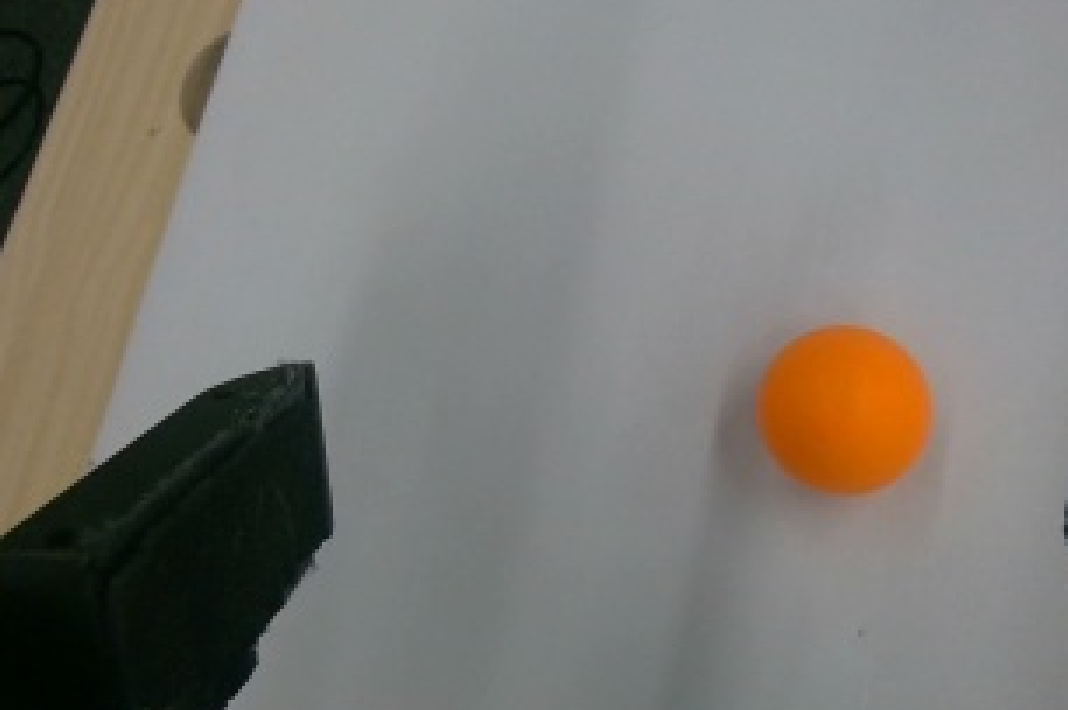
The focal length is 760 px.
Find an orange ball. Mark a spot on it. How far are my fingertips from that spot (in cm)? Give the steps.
Where the fingertips would meet: at (694, 389), depth: about 11.4 cm
Orange ball: at (845, 393), depth: about 16.9 cm
Forward = object depth - fingertip depth = 16.9 - 11.4 = 5.5 cm
Right of the fingertips: about 3.8 cm
Down from the fingertips: about 0.5 cm
Total distance = sqrt(forward^2 + right^2 + down^2) = sqrt(5.5^2 + 3.8^2 + 0.5^2) = 6.7 cm
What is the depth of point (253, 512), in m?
0.071
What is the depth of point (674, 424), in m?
0.215
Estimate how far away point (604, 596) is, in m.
0.209
